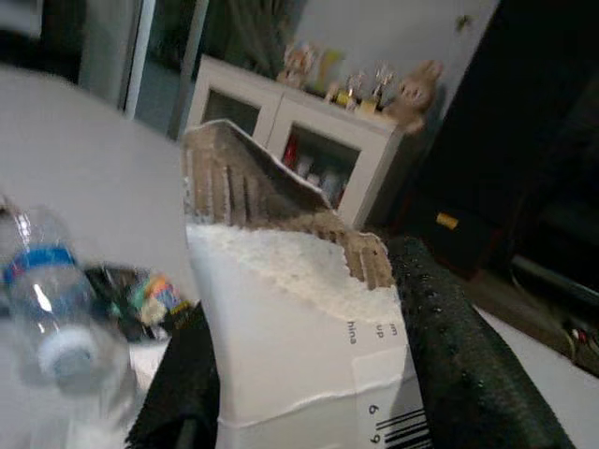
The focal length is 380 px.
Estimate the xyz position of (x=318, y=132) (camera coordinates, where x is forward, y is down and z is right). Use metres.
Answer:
(1.055, -0.242, 0.057)

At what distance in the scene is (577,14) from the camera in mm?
790

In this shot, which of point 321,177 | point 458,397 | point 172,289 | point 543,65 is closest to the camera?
point 458,397

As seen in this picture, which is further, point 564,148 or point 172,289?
point 564,148

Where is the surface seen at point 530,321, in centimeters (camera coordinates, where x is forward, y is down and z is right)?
(84.9, 23.1, 52.4)

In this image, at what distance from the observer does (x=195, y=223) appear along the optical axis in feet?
0.221

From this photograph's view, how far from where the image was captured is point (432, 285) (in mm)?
71

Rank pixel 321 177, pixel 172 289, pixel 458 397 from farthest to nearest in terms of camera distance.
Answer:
pixel 321 177 > pixel 172 289 > pixel 458 397

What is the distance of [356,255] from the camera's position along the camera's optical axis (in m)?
0.074

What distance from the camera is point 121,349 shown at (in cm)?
26.2

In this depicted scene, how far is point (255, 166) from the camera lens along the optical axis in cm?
7.2

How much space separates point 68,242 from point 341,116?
83.3 cm

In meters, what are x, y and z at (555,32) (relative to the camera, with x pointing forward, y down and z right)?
(0.807, -0.400, 0.551)

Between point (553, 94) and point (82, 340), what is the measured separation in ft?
3.167

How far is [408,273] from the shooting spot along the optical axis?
0.076 m

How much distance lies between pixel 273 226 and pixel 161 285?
0.801ft

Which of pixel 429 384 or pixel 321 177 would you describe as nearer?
pixel 429 384

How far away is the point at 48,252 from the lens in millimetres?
258

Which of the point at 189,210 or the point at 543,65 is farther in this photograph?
the point at 543,65

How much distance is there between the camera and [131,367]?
252mm

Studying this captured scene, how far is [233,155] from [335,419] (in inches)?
1.93

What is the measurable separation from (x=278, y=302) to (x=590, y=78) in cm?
99.8

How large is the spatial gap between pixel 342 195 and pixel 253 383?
1066 mm
